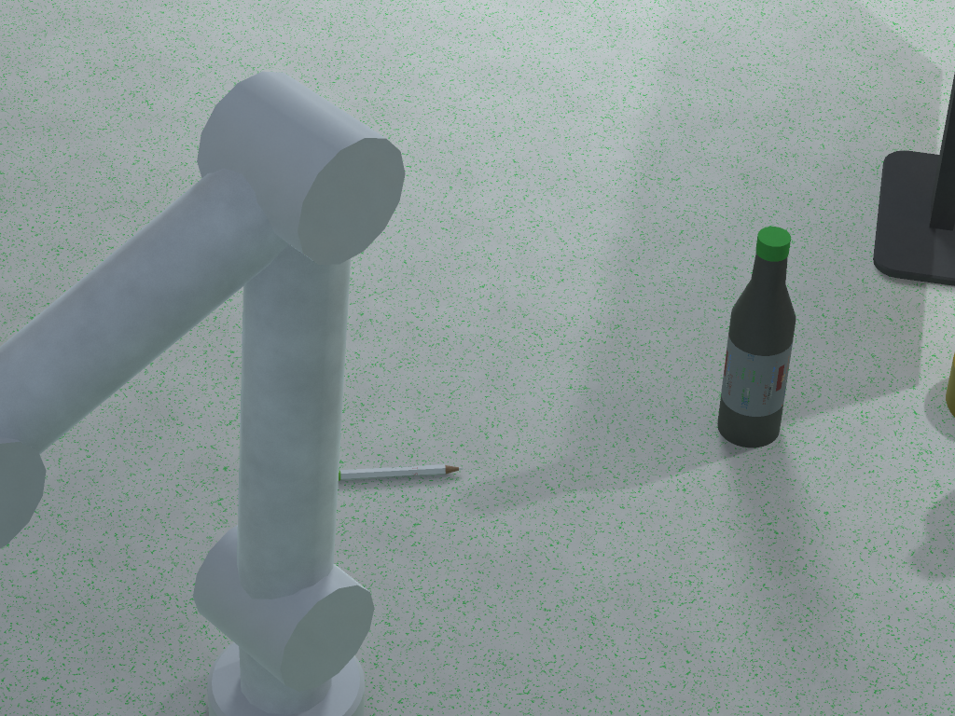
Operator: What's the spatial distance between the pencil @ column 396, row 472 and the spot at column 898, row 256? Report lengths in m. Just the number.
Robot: 0.62
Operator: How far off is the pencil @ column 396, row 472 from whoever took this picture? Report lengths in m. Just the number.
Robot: 2.32
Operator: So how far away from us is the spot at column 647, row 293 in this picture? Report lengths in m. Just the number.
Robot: 2.54
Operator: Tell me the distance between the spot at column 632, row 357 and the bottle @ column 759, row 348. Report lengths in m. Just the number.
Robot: 0.21
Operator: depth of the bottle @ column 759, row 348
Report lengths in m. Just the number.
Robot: 2.29
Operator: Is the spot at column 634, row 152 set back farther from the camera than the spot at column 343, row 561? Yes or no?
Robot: Yes.
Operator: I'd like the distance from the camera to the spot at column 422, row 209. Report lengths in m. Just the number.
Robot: 2.64
